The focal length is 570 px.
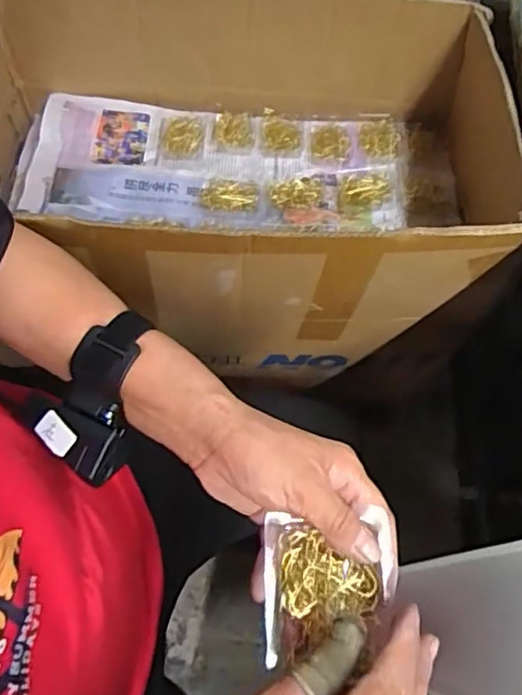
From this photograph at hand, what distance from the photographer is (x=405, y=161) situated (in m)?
0.737

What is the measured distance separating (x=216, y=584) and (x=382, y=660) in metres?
0.816

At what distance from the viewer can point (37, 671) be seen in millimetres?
333

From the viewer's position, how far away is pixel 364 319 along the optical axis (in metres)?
0.614

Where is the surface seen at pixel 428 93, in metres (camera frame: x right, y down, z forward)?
(0.228, -0.348, 0.729)

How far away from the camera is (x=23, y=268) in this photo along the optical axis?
36.4 cm

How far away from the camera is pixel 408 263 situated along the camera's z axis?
0.504 m

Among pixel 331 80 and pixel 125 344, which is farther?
pixel 331 80

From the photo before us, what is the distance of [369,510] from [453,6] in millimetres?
569

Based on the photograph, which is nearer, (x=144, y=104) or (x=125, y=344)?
(x=125, y=344)

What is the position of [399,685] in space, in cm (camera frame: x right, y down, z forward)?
(6.5, 15.2, 29.4)

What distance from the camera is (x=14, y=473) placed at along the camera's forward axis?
30.7 centimetres

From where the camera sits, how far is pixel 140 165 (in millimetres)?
708

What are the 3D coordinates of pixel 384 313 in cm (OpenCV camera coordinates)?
(13.0, -3.9, 60.3)

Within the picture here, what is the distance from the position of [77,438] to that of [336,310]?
311mm

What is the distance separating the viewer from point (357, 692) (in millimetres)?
290

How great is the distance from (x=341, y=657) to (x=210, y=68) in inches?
25.75

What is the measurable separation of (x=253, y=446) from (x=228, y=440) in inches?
0.57

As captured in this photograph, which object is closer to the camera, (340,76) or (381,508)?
(381,508)

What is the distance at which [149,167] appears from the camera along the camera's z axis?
71.0 centimetres

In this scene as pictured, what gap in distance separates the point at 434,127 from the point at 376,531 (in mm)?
601
